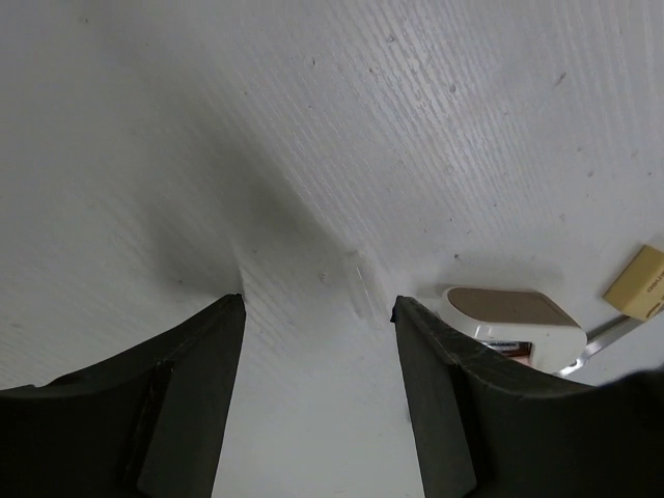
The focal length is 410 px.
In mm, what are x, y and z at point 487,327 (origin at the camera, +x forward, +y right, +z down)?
(154, 58, 27)

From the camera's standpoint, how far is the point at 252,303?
0.155 metres

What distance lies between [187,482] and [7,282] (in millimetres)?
94

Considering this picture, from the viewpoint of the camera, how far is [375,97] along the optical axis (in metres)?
0.127

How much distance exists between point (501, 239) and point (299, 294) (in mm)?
85

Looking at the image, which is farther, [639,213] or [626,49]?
[639,213]

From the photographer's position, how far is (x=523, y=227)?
0.542 ft

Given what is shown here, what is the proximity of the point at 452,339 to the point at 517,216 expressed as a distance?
87 mm

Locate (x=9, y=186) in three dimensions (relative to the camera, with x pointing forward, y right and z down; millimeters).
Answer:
(117, -95, -20)

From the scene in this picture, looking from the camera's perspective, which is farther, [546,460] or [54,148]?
[54,148]

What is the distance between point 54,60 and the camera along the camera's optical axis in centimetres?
10.5

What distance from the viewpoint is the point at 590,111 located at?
146 millimetres

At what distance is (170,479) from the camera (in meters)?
0.082

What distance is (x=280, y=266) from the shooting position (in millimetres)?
150

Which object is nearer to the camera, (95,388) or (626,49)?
(95,388)

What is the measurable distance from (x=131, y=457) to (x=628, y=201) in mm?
198

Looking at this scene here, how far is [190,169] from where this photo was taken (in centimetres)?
12.6

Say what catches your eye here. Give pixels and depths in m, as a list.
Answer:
- white eraser (514, 316): 0.161 m
- tan eraser (643, 282): 0.184 m
